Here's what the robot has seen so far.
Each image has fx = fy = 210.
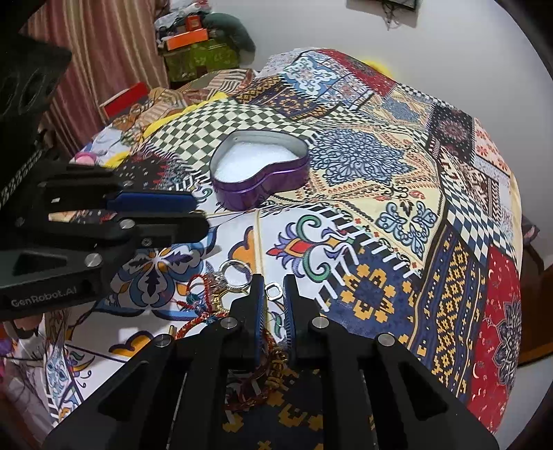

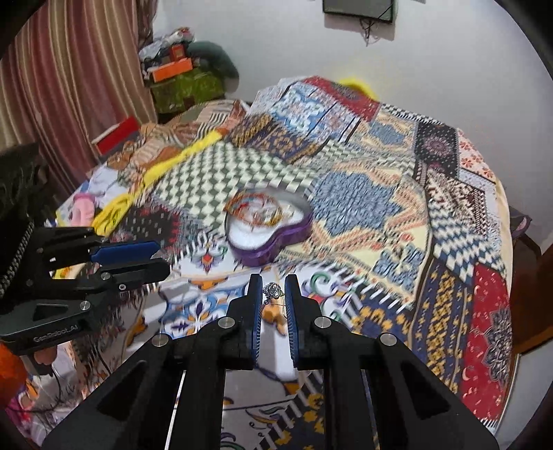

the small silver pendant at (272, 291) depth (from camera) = 176 millimetres.
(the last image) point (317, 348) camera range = 68 millimetres.
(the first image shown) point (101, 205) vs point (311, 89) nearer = Point (101, 205).
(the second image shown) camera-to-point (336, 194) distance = 274 millimetres.
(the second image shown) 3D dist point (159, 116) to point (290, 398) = 1959 millimetres.
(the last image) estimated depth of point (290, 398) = 113 millimetres.
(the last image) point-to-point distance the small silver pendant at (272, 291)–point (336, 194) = 164 millimetres.
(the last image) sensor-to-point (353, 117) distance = 504 millimetres.
